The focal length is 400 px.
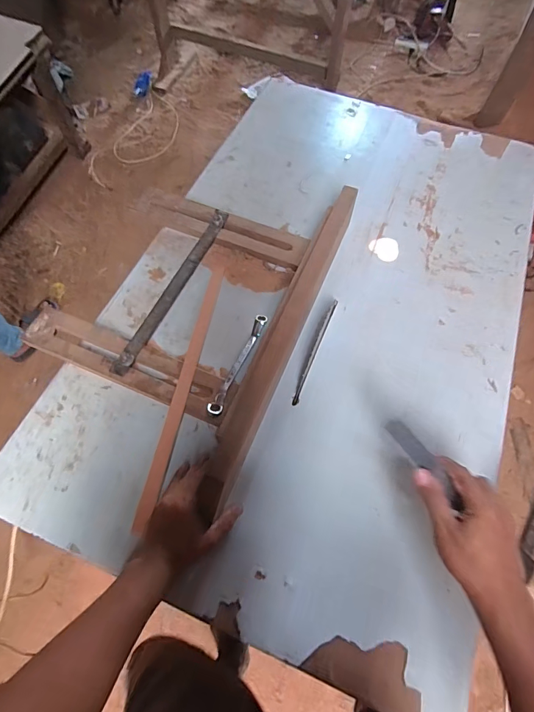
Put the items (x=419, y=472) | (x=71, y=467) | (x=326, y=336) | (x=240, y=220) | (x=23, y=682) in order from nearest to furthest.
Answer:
(x=23, y=682)
(x=419, y=472)
(x=71, y=467)
(x=326, y=336)
(x=240, y=220)

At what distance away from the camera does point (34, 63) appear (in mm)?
1419

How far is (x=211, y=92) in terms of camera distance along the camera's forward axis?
6.572ft

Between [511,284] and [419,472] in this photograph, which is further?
[511,284]

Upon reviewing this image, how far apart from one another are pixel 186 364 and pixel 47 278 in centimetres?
139.8

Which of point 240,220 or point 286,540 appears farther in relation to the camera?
point 240,220

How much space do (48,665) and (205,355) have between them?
44.8cm

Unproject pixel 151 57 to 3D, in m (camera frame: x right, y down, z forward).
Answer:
(-0.596, -1.540, 2.046)

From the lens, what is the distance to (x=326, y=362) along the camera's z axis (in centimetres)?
70.1

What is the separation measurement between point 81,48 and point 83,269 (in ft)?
4.103

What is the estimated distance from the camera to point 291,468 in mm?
612

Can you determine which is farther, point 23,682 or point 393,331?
point 393,331

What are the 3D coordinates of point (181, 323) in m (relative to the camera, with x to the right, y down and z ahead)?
(-0.157, -0.059, 0.727)

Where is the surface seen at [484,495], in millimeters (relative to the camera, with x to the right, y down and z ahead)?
(244, 157, 446)

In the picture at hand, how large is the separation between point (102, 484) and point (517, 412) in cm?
146.9

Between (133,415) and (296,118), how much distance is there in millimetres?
833

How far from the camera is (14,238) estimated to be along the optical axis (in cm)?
175.4

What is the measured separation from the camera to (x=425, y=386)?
0.692 metres

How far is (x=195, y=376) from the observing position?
2.218ft

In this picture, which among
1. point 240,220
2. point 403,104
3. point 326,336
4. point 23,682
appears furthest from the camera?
point 403,104

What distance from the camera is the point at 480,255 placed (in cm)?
81.5

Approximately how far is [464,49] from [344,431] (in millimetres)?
2254

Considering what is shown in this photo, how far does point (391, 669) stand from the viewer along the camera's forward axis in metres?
0.500
